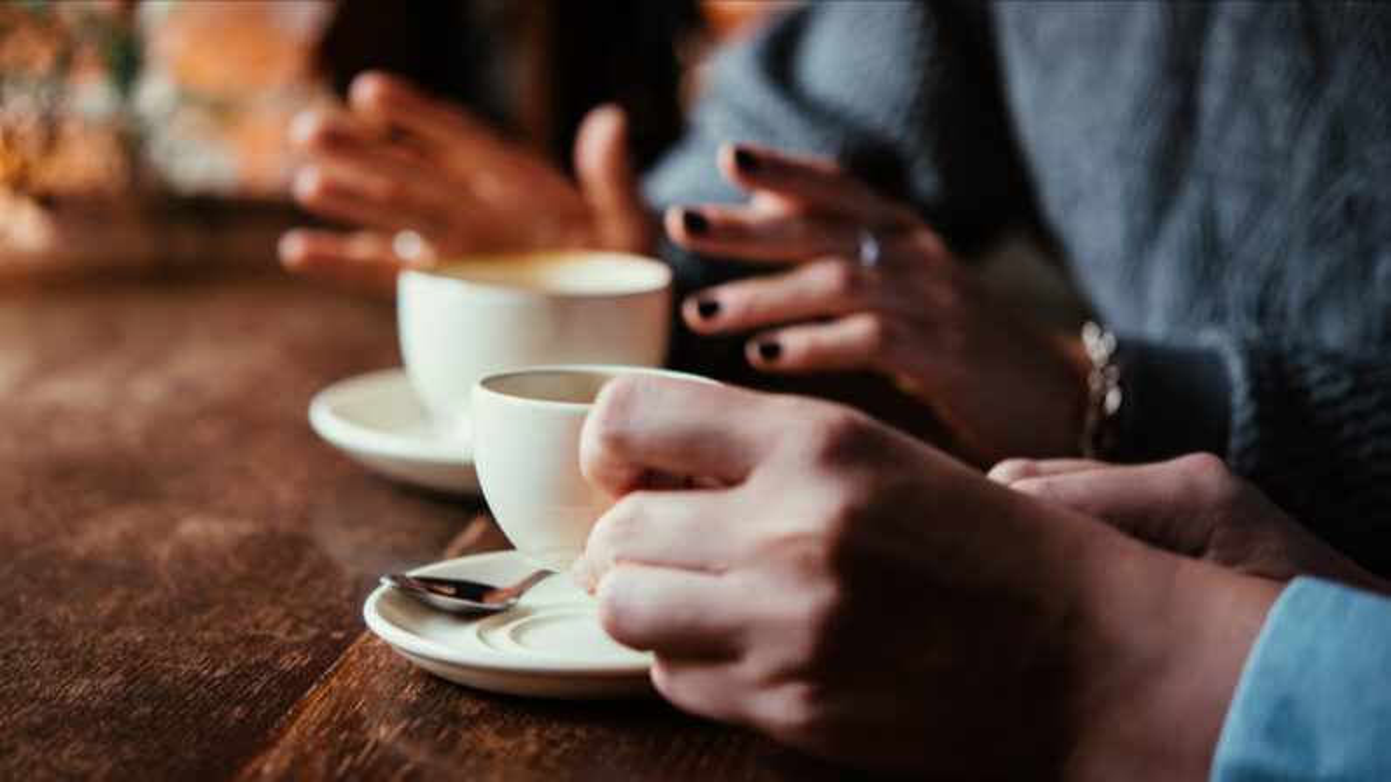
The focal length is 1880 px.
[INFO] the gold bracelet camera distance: 84cm
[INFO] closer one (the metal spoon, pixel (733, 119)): the metal spoon
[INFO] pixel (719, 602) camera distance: 55cm
